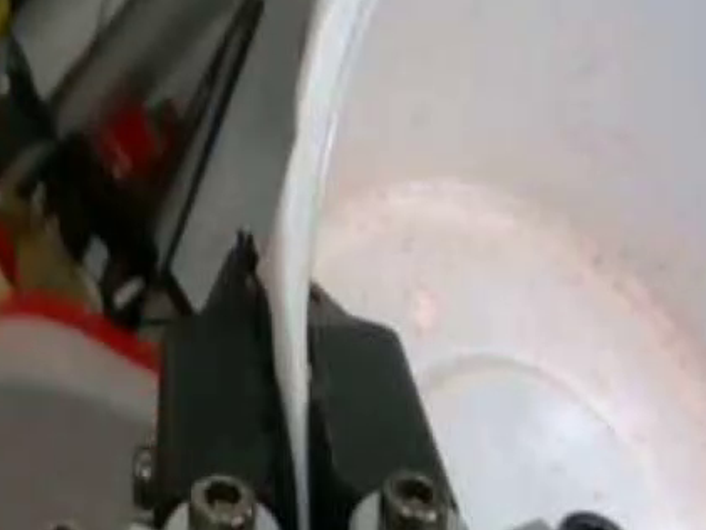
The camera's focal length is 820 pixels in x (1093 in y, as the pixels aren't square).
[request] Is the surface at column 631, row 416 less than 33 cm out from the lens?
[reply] Yes
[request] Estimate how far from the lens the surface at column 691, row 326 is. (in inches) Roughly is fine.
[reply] 9 in
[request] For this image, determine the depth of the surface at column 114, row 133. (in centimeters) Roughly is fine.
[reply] 251 cm
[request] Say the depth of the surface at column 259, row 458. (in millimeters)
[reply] 100 mm
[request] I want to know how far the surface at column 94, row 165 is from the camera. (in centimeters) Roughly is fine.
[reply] 235 cm
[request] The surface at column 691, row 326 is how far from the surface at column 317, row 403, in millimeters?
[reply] 156 mm
